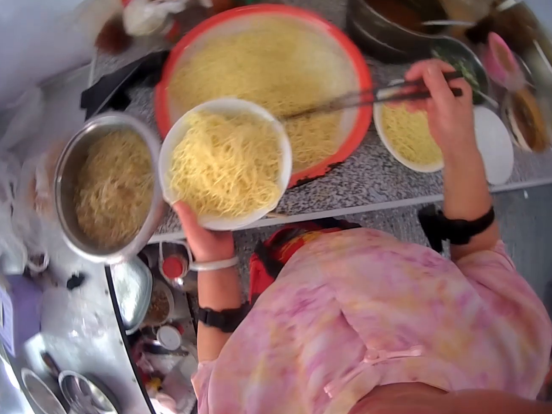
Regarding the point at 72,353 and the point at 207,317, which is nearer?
the point at 207,317

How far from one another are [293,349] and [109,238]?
403mm

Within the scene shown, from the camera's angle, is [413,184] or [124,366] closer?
[413,184]

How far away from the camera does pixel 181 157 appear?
34.9cm

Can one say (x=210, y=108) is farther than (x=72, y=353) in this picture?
No

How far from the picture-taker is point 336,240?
0.37 m

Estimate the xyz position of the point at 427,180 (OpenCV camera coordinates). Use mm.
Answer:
(342, -62, 520)

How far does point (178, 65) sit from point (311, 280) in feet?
1.69

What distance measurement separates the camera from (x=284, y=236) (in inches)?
21.60

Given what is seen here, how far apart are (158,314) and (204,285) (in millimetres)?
966

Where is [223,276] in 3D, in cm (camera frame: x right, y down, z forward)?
(-7.6, 10.0, 36.5)

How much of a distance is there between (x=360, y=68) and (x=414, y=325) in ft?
1.68

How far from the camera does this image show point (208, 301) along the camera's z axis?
1.170ft

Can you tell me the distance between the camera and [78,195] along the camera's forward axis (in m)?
0.44

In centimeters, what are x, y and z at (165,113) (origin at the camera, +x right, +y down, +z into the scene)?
(-22.3, -19.4, 47.8)

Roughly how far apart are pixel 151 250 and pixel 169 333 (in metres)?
0.42

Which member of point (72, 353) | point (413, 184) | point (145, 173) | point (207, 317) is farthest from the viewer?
point (72, 353)

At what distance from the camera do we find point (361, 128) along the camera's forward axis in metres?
0.48

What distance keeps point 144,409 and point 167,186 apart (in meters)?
0.75

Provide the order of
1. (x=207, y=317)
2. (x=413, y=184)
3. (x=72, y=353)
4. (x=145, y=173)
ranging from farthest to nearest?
(x=72, y=353) > (x=413, y=184) > (x=145, y=173) > (x=207, y=317)

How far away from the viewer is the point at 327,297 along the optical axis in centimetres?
24.2

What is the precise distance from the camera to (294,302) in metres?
0.26

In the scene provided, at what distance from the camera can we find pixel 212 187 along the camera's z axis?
0.35 metres
